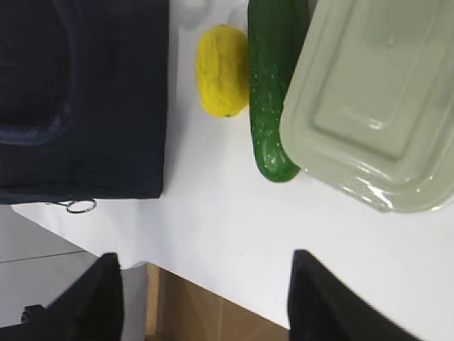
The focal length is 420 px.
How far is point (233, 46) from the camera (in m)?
0.310
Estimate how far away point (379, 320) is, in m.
0.083
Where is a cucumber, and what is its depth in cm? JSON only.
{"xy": [277, 21], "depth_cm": 27.2}
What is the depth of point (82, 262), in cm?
140.6
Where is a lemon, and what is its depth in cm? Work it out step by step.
Pixel: (222, 53)
Edge pixels: (222, 25), (222, 116)
Size in the image = 116 − 25 = 91 px
True size ≈ 6.7 cm
Distance = focal length × true size ÷ size in the image = 420 × 6.7 ÷ 91 = 30.9 cm
